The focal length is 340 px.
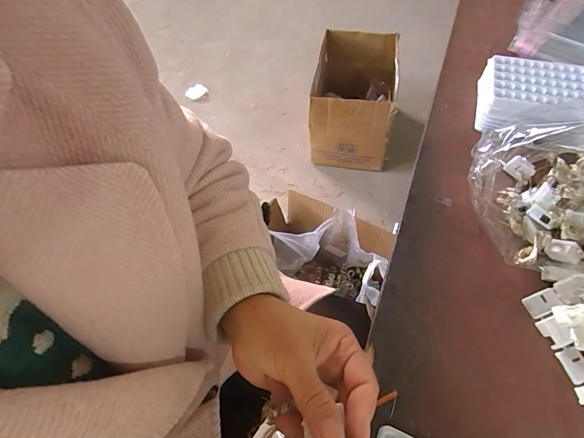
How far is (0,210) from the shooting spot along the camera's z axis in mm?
157

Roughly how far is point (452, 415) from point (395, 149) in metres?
1.47

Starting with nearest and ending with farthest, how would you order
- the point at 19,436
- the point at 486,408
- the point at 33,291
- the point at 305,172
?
the point at 19,436
the point at 33,291
the point at 486,408
the point at 305,172

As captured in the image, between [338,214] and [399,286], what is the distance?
0.49 meters

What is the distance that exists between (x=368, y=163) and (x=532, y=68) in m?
0.82

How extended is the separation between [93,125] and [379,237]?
2.338ft

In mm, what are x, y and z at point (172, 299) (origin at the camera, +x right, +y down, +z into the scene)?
(-82, 56, 244)

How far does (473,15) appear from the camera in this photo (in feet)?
1.77

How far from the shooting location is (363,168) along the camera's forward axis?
49.62 inches

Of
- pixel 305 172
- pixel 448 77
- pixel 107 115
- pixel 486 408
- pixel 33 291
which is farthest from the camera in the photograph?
pixel 305 172

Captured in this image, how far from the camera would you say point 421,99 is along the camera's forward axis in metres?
1.44

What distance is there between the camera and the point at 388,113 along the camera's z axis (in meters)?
1.02

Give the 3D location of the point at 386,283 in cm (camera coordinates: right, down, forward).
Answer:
(9.4, 6.4, 33.3)

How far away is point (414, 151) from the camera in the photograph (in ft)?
5.08

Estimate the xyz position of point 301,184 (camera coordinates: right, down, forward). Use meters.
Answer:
(0.038, -0.129, 1.286)

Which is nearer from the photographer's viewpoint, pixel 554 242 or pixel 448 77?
pixel 554 242

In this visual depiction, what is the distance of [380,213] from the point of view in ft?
3.93

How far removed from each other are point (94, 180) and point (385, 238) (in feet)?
2.32

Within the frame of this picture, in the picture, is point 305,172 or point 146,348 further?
point 305,172

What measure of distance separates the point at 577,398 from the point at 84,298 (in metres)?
0.37

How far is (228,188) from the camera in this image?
34.9 cm

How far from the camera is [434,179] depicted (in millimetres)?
387

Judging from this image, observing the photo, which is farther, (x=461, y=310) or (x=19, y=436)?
(x=461, y=310)
